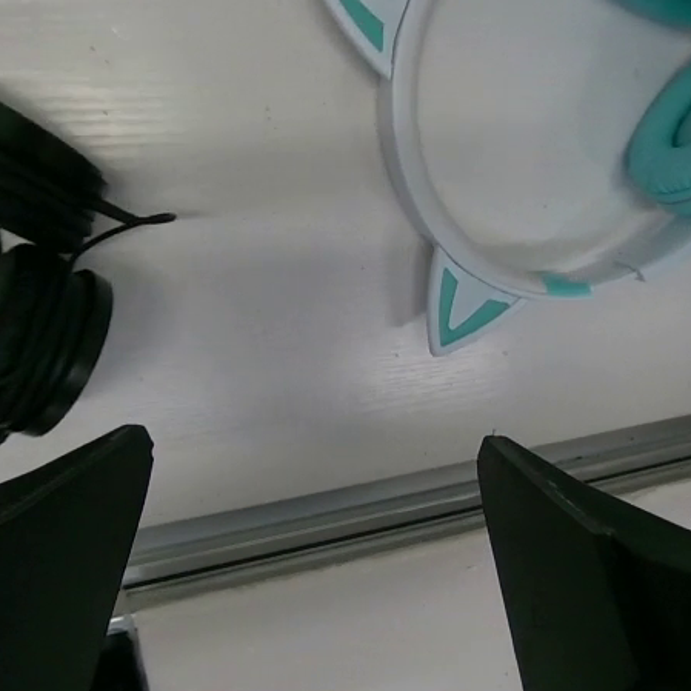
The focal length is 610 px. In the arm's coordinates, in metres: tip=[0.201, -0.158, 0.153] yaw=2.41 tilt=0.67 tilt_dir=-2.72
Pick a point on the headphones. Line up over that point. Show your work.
Headphones: at (33, 337)
Where the gripper would land: (228, 330)
Error right in the picture ≈ -0.072 m
Error up in the picture ≈ 0.013 m
Picture right, in the arm's axes = (cos(yaw), sin(yaw)) = (cos(2.41), sin(2.41)) = (-0.744, 0.668)
Picture up, in the arm's axes = (-sin(yaw), cos(yaw)) = (-0.668, -0.744)
Move = error right × picture right + error up × picture up = -0.072 × (-0.744, 0.668) + 0.013 × (-0.668, -0.744) = (0.045, -0.058) m
New position = tip + move = (0.201, -0.158) + (0.045, -0.058) = (0.246, -0.216) m
Length of the move = √(0.045² + (-0.058)²) = 0.073 m
Already lined up (within 0.02 m)? 0.073 ≥ 0.02, so no
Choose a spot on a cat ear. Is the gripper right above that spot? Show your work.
Cat ear: at (467, 307)
Where the gripper would land: (228, 330)
Error right in the picture ≈ 0.106 m
Error up in the picture ≈ 0.011 m
Picture right, in the arm's axes = (cos(yaw), sin(yaw)) = (cos(2.41), sin(2.41)) = (-0.744, 0.668)
Picture up, in the arm's axes = (-sin(yaw), cos(yaw)) = (-0.668, -0.744)
Move = error right × picture right + error up × picture up = 0.106 × (-0.744, 0.668) + 0.011 × (-0.668, -0.744) = (-0.086, 0.063) m
New position = tip + move = (0.201, -0.158) + (-0.086, 0.063) = (0.115, -0.095) m
Length of the move = √((-0.086)² + 0.063²) = 0.107 m
Lined up (within 0.02 m)? 0.107 ≥ 0.02, so no
